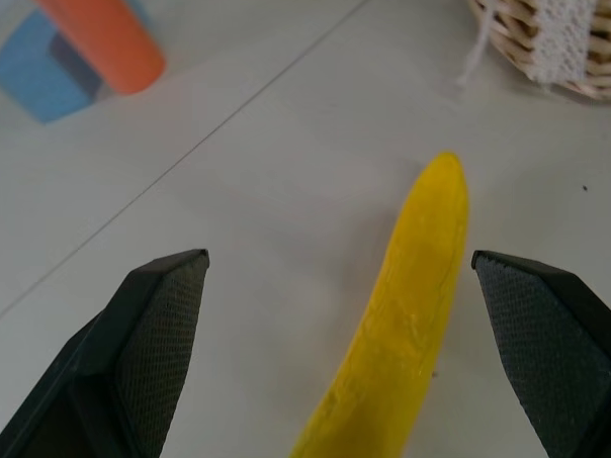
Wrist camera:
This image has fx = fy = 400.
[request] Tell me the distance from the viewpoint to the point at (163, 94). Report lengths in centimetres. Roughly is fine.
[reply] 31
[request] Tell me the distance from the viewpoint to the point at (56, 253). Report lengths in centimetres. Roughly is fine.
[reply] 26
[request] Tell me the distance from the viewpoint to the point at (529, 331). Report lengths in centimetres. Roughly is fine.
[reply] 8
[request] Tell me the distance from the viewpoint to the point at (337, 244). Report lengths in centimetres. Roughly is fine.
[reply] 19
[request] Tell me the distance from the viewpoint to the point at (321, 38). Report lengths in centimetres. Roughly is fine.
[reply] 28
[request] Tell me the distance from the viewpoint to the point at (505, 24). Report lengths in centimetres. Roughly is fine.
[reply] 20
